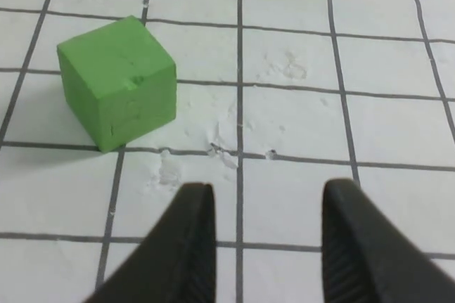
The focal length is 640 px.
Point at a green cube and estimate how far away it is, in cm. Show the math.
Location: (117, 65)
Opposite edges: (95, 30), (145, 133)
Apparent size = sqrt((145 - 95)**2 + (133 - 30)**2) = 114 px
Real size ~ 4.6 cm
Distance = focal length * real size / apparent size = 640 * 4.6 / 114 = 25.8 cm
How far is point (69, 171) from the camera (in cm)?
24.7
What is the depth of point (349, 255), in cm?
9.3
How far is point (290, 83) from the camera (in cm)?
29.2
